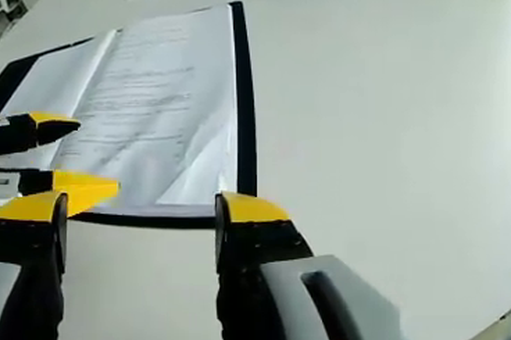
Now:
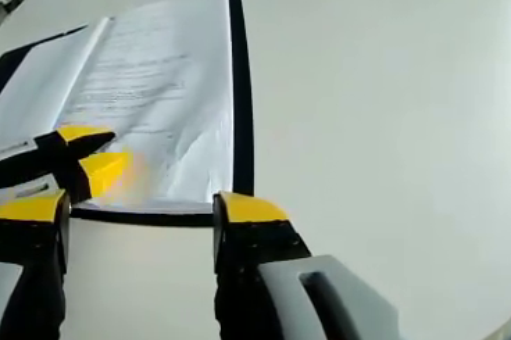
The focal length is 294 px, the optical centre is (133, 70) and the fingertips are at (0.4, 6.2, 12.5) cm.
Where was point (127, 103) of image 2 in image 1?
[133, 110]
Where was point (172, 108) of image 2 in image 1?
[179, 117]
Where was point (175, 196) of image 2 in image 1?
[180, 200]
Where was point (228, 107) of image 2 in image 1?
[232, 116]
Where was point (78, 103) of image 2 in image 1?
[86, 111]
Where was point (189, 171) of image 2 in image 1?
[195, 177]
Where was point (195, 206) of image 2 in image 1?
[199, 208]
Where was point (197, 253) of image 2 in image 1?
[200, 254]
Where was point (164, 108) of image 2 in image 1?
[170, 117]
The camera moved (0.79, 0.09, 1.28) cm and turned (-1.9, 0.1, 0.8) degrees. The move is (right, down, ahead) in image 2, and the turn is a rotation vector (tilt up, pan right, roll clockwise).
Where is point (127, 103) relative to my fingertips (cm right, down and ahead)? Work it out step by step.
Match in image 1: (133, 110)
Lens distortion: small
With the camera's turn undone = (133, 110) rotated by (1.9, -0.1, -0.8) degrees = (133, 100)
Shift in x = 133 - 127 = 6 px, too small to triangulate
Depth by eye: about 28.5 cm
Right of the camera = (x - centre x) * depth / focal length = (127 - 133) * 28.5 / 294 = -0.6 cm
Down from the camera = (y - centre y) * depth / focal length = (103 - 70) * 28.5 / 294 = 3.2 cm
From the fingertips = (right, down, depth) - fingertips = (-0.6, 3.2, 28.5) - (0.4, 6.2, 12.5) = (-1.0, -3.0, 16.0) cm
Would closing now pinch that exact spot? no
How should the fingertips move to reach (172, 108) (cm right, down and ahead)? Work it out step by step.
Match in image 1: (179, 117)
Lens distortion: small
With the camera's turn undone = (179, 117) rotated by (1.9, -0.1, -0.8) degrees = (179, 106)
Shift in x = 179 - 172 = 7 px, too small to triangulate
Depth by eye: about 25.1 cm
Right of the camera: about 3.4 cm
Down from the camera: about 3.4 cm
From the fingertips = (right, down, depth) - fingertips = (3.4, 3.4, 25.1) - (0.4, 6.2, 12.5) = (3.0, -2.8, 12.6) cm
Would closing now pinch that exact spot? no
